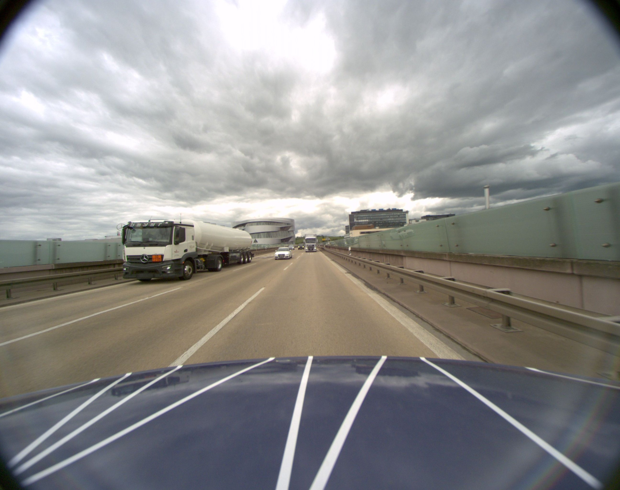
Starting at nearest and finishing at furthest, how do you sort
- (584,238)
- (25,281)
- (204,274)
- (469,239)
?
(584,238), (469,239), (25,281), (204,274)

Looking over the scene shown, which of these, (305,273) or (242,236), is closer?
(305,273)

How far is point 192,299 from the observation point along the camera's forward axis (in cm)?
732

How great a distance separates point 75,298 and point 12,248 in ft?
10.2

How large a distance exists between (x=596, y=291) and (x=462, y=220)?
9.29ft

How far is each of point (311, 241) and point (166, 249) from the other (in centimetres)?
3696

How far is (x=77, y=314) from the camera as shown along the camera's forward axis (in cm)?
594

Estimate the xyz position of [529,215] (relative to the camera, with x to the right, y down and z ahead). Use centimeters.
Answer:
(389, -56, 387)

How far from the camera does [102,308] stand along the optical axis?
6474mm

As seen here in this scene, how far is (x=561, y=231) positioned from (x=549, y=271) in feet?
2.18

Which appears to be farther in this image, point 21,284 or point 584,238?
point 21,284

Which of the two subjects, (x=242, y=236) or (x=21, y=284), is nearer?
(x=21, y=284)

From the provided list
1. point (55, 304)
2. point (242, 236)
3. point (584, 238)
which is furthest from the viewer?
point (242, 236)

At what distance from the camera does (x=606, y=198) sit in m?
2.82

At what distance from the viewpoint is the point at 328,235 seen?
40.6m

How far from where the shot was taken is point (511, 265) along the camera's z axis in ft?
13.7

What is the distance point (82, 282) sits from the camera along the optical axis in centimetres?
1059

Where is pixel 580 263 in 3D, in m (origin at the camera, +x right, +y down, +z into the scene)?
(3.93, 0.24, 3.18)

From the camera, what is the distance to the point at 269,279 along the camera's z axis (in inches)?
436

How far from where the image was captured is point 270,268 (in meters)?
16.2

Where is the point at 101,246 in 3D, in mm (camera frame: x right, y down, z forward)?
(-11109, -52, 11507)

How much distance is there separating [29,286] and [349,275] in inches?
490

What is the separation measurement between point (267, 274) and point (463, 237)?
10.3 m
